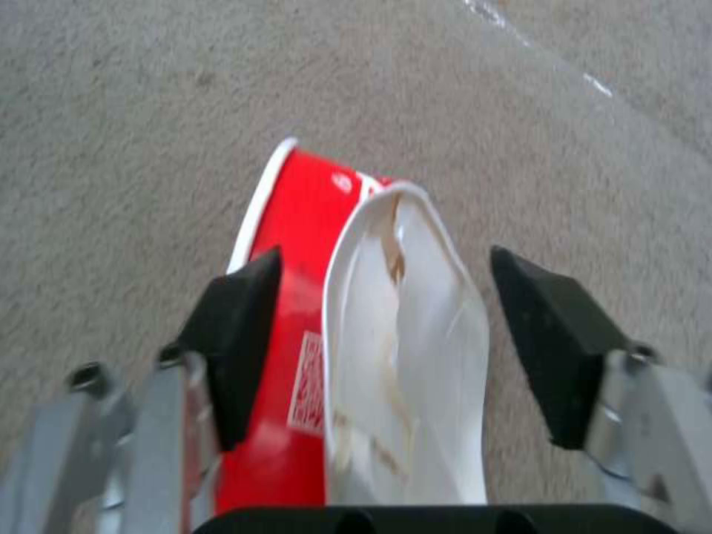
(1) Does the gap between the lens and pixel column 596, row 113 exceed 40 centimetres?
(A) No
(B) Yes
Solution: (A) No
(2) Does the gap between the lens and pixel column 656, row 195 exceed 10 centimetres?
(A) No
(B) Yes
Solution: (B) Yes
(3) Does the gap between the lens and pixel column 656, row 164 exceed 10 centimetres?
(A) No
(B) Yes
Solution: (B) Yes
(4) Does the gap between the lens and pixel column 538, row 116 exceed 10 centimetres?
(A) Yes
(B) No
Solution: (A) Yes
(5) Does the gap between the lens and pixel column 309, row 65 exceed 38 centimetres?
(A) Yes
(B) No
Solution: (B) No
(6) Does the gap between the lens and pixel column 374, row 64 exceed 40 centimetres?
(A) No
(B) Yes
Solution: (A) No
